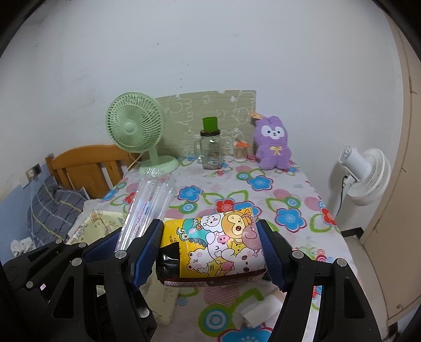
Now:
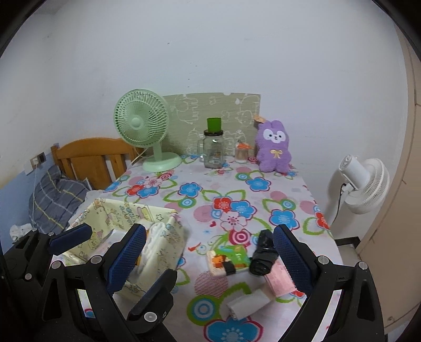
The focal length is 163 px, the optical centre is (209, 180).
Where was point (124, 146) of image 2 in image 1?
[119, 153]
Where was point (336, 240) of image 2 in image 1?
[341, 232]
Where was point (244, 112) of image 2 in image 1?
[240, 110]
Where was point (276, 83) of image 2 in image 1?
[271, 77]
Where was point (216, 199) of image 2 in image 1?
[219, 202]
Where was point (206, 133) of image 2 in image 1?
[202, 134]
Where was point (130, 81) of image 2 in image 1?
[121, 85]
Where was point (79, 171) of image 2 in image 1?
[75, 180]
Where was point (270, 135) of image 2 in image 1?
[268, 131]
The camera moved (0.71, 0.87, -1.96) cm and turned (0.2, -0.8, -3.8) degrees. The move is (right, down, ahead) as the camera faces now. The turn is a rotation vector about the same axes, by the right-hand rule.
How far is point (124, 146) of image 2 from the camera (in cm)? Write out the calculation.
In image 1: (119, 153)
Lens distortion: too large to triangulate
Estimated depth ≈ 74.6 cm
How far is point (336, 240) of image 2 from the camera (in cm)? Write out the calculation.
In image 1: (341, 232)
Lens distortion: too large to triangulate
Estimated depth ≈ 92.7 cm
